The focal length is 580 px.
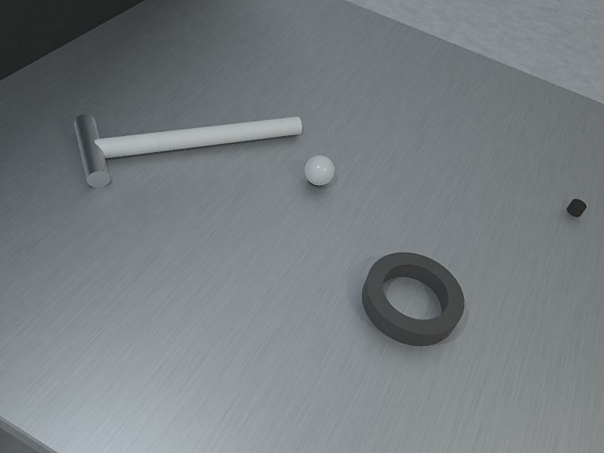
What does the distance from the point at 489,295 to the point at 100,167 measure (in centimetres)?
49.1

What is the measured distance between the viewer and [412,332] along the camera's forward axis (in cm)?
61.7

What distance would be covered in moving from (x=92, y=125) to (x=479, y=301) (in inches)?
20.86

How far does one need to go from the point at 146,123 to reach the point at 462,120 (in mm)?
492

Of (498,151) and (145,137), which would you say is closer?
(145,137)

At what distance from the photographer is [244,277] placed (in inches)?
25.98

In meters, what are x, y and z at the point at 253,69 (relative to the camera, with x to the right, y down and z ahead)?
(-0.077, -0.252, 0.942)

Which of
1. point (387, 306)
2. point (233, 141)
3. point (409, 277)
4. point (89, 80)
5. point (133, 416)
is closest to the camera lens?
point (133, 416)

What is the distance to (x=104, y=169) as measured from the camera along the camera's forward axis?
2.315 ft

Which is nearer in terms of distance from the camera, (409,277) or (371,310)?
(371,310)

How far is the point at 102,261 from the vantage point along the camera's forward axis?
643 mm

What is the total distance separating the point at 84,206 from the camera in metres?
0.692

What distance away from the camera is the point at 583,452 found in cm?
58.1

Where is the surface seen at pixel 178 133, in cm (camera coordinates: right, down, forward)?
(-16.1, -12.2, 76.9)

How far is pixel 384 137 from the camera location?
34.57 inches

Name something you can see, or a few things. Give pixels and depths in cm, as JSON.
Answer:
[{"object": "hammer", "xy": [167, 141], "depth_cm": 76.1}, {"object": "ball", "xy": [319, 170], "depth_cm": 75.4}, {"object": "cap", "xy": [576, 207], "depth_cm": 81.5}]

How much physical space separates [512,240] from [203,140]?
431 millimetres

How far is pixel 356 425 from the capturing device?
562 mm
